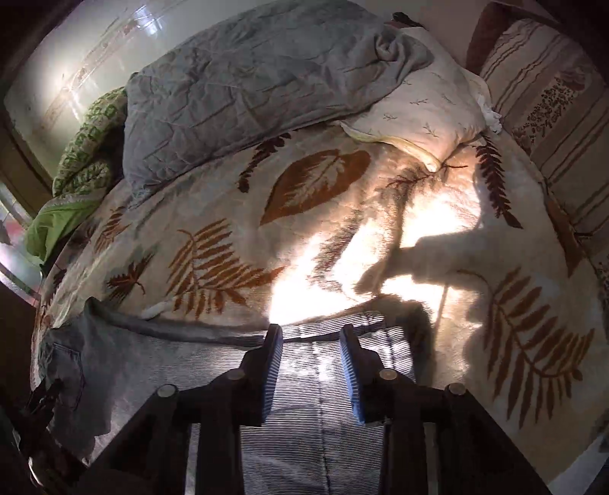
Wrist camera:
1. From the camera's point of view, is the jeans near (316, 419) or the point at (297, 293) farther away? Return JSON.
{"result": "point at (297, 293)"}
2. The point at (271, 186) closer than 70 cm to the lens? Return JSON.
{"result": true}
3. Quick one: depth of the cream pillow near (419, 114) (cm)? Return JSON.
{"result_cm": 23.7}
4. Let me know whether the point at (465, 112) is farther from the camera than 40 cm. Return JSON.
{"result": false}
